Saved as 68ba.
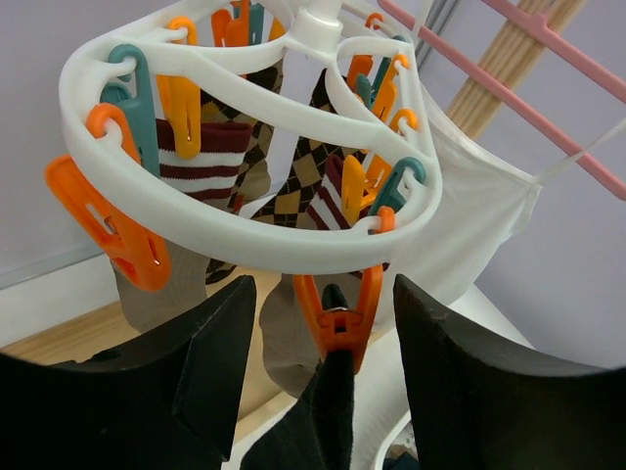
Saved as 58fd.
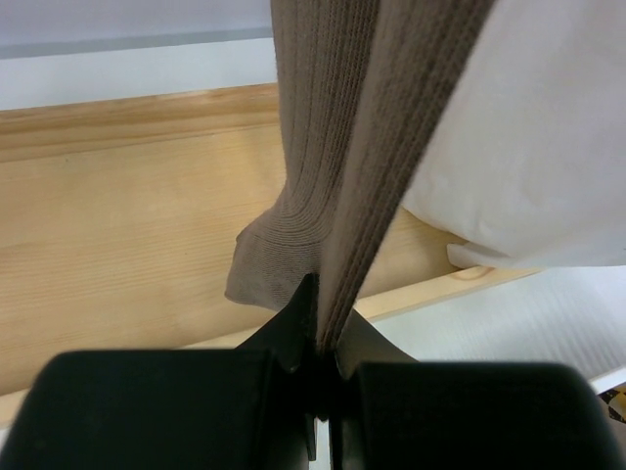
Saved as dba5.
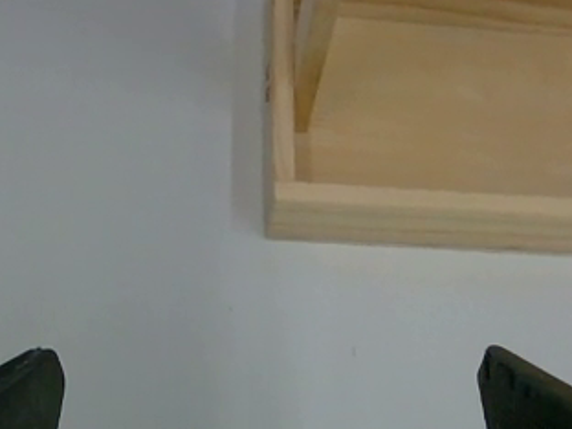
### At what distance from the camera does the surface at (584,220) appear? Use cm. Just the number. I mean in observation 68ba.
66.6

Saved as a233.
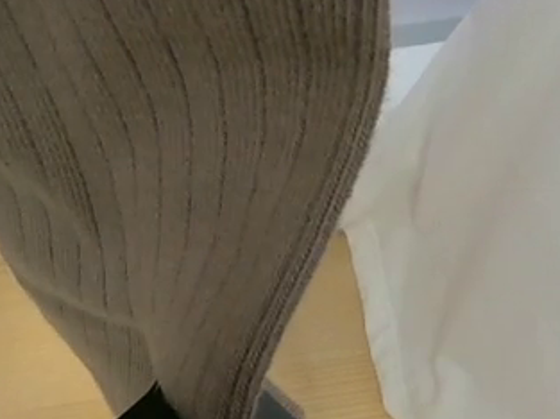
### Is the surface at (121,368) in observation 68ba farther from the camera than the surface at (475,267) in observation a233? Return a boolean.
false

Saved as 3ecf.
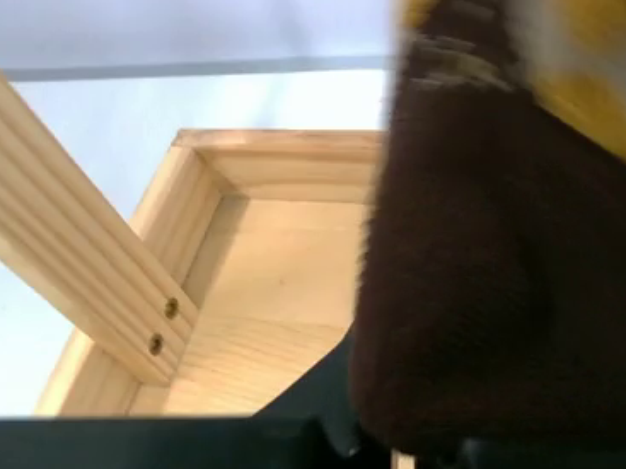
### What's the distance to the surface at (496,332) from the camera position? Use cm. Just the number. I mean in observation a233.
31.6

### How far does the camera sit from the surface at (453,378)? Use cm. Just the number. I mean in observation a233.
34.0

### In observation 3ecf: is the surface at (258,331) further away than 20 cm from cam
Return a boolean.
true

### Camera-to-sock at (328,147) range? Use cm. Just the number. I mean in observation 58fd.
10.5

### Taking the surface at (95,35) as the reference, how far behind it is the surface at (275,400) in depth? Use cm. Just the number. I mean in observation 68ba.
10.5

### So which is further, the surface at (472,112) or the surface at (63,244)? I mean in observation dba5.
surface at (472,112)

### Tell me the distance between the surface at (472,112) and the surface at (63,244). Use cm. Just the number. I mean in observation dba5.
33.3

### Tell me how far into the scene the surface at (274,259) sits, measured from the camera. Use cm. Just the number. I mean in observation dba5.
49.5

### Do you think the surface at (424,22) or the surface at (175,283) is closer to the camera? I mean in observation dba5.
surface at (175,283)

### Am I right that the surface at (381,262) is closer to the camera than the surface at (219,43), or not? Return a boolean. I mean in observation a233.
false

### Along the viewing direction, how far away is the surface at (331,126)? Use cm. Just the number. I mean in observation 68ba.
14.2

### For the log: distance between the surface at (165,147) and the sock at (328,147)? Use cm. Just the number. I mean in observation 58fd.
31.1

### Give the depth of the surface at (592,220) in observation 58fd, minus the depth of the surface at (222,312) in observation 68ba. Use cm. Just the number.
14.2

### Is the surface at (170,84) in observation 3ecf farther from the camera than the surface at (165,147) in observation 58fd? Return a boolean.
true

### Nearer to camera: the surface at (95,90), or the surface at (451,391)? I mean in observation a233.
surface at (95,90)

